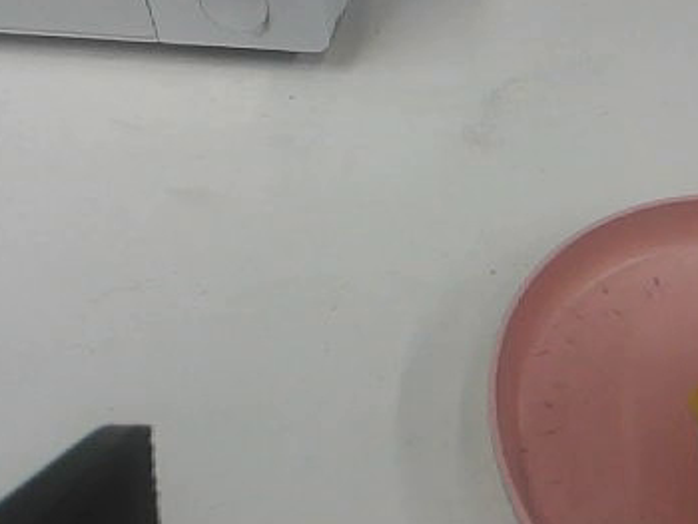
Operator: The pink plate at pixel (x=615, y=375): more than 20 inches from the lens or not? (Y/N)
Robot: N
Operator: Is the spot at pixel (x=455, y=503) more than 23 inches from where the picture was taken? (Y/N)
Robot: N
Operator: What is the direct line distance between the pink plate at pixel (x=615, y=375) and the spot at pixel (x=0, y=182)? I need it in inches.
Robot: approx. 12.3 inches
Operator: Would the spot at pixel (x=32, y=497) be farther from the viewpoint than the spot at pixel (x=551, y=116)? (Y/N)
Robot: N
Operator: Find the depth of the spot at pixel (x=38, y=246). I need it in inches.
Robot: approx. 18.9 inches
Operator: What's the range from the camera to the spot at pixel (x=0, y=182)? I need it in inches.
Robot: approx. 20.1 inches
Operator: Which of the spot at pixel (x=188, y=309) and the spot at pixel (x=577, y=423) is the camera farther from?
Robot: the spot at pixel (x=188, y=309)
